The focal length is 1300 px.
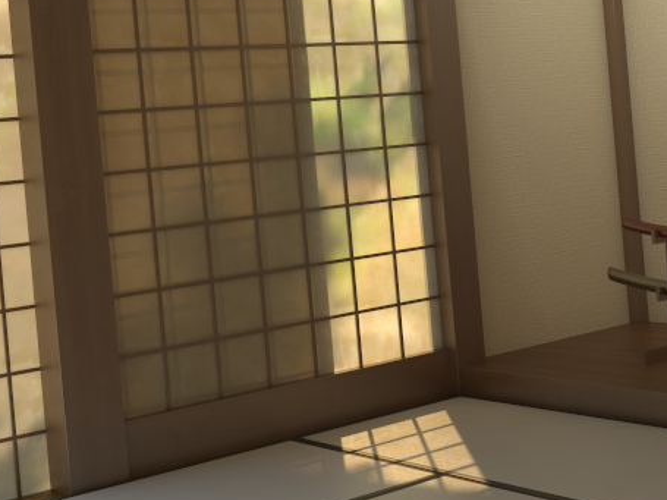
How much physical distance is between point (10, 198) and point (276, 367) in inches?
55.5

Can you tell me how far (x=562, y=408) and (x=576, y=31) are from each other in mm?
2193

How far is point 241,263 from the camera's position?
5.69m

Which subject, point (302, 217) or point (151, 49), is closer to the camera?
point (151, 49)

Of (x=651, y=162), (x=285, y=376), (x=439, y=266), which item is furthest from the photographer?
(x=651, y=162)

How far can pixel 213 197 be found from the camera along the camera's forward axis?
560cm

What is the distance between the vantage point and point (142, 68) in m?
5.38

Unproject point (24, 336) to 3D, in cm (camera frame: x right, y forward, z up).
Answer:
(-123, 522, -34)

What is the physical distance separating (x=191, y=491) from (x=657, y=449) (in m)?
1.78

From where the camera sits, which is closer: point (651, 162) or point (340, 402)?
point (340, 402)

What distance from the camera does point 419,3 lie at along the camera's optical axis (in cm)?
623

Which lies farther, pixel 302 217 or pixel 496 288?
pixel 496 288

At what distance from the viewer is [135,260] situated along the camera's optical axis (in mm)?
5384

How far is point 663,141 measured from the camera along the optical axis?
6.95 metres

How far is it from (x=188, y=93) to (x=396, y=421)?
173 centimetres

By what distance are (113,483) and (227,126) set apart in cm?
156

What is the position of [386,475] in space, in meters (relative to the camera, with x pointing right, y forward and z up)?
(0.20, 4.99, -0.85)

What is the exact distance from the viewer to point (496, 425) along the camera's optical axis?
5.63m

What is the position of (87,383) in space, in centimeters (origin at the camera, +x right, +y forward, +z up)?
(-96, 517, -52)

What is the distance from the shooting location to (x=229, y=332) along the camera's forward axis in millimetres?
5666

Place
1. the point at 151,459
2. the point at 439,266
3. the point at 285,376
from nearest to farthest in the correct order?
the point at 151,459, the point at 285,376, the point at 439,266

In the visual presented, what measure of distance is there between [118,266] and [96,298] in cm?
21

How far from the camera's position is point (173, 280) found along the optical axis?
549 centimetres
